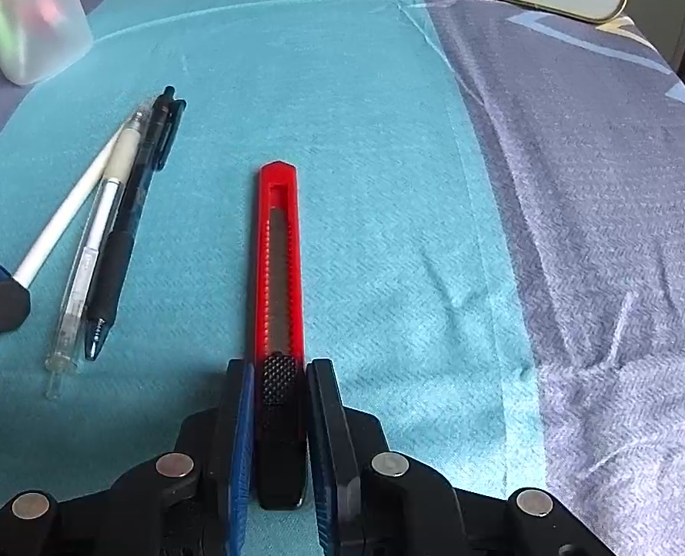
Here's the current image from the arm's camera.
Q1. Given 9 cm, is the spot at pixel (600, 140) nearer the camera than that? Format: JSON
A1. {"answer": false}

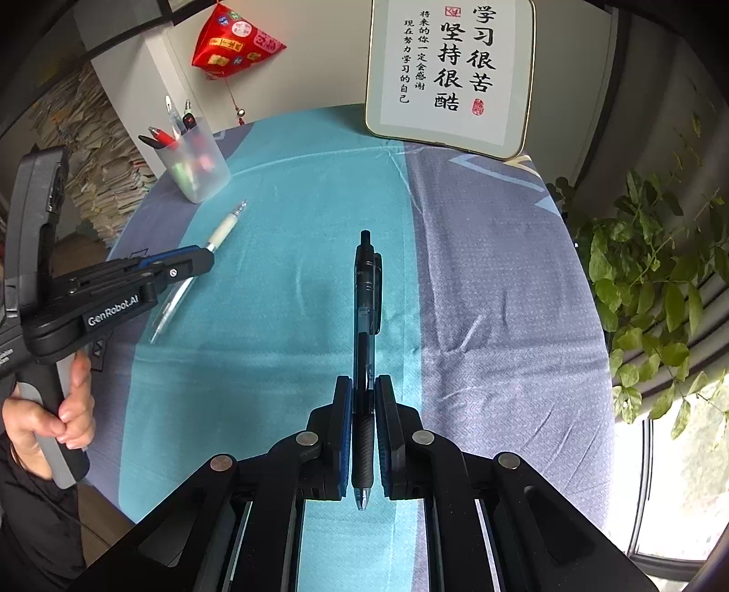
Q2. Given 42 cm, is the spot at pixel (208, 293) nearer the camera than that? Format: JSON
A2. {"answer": true}

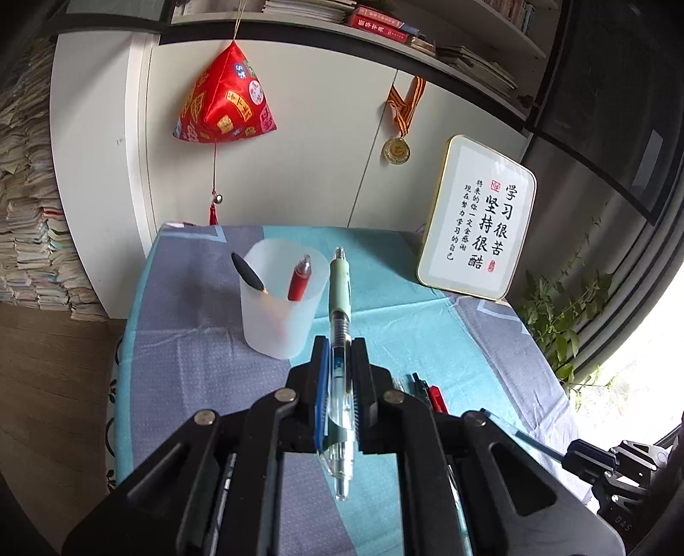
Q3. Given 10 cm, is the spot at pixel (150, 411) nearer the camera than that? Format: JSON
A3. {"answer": false}

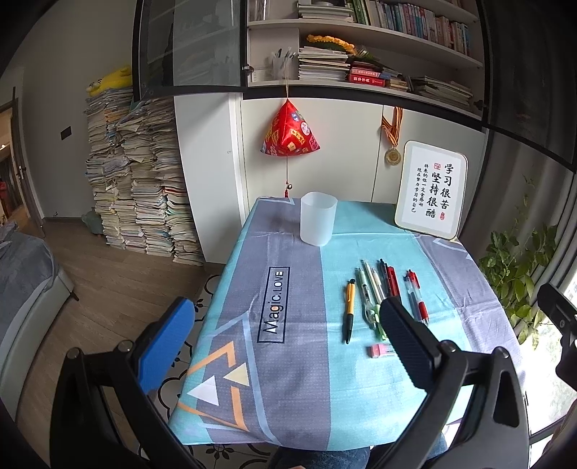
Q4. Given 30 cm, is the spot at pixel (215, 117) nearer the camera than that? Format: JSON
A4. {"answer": false}

